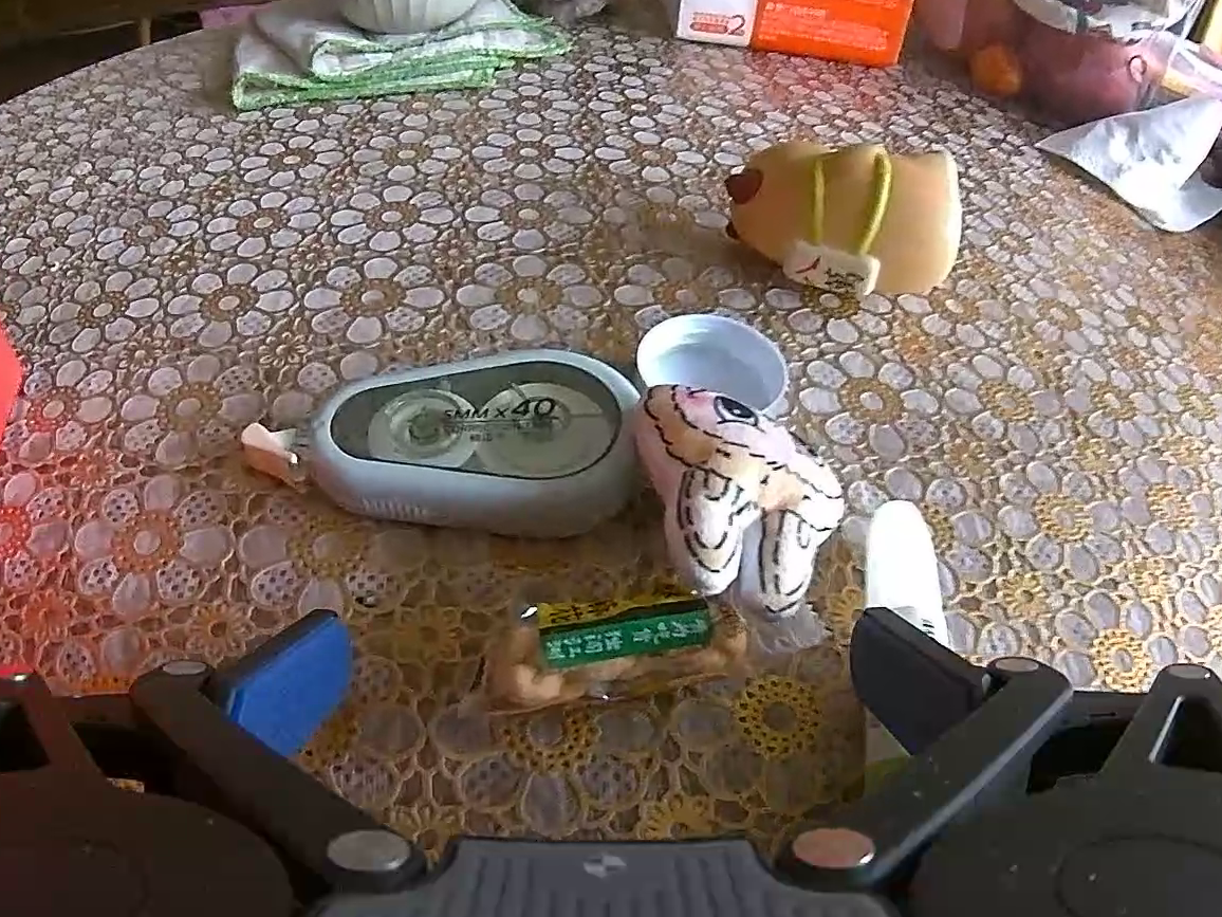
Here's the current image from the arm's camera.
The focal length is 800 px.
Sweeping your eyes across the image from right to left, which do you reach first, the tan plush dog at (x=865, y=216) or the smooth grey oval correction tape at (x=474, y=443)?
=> the tan plush dog
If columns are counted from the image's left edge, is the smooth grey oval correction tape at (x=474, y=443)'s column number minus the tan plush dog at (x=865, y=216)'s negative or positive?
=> negative
